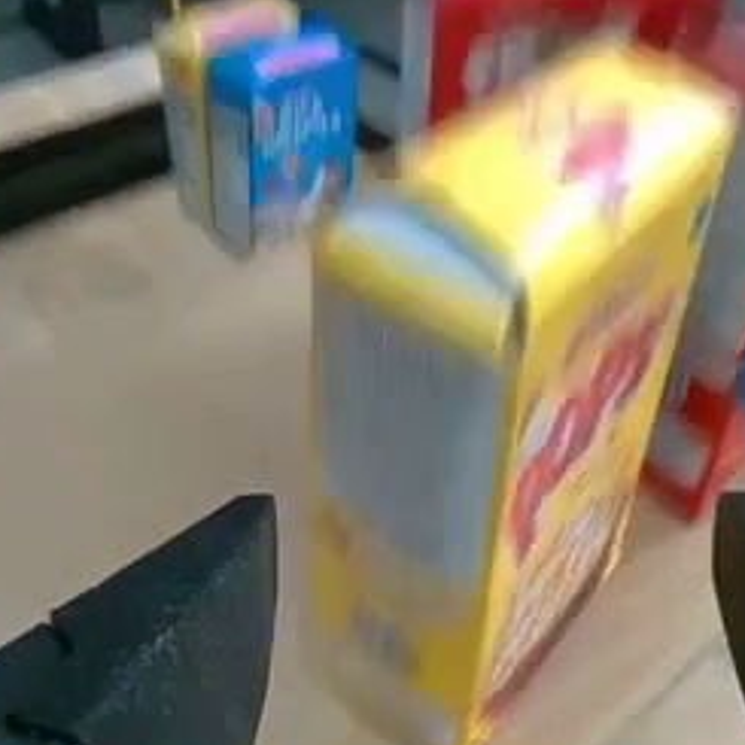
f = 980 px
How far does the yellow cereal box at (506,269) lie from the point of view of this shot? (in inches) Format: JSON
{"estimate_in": 5}
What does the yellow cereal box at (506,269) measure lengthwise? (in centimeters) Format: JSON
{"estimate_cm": 14}
